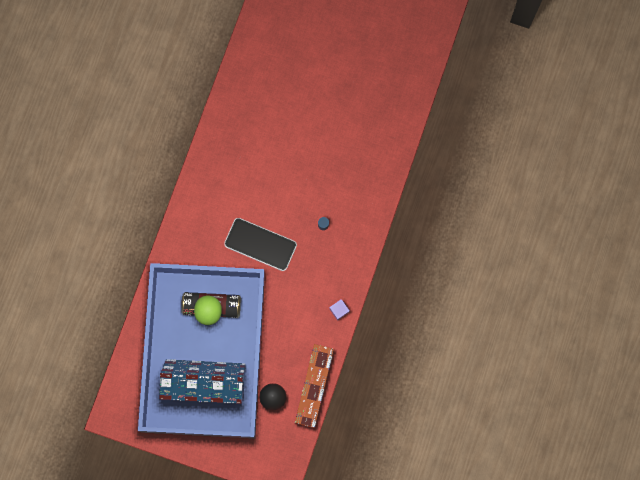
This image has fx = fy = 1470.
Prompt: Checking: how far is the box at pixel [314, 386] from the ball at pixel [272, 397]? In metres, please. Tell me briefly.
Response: Close to 0.10 meters.

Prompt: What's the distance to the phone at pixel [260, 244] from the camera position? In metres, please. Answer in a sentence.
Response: It's roughly 3.43 meters from the lens.

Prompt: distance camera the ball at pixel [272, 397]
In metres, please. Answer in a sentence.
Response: The depth is 3.32 meters.

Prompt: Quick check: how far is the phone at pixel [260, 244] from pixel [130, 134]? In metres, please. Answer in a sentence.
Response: That's roughly 0.92 meters.

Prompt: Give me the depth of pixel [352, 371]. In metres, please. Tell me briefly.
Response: Looks like 4.08 meters.

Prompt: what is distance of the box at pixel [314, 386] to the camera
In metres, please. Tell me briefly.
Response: 3.35 meters.

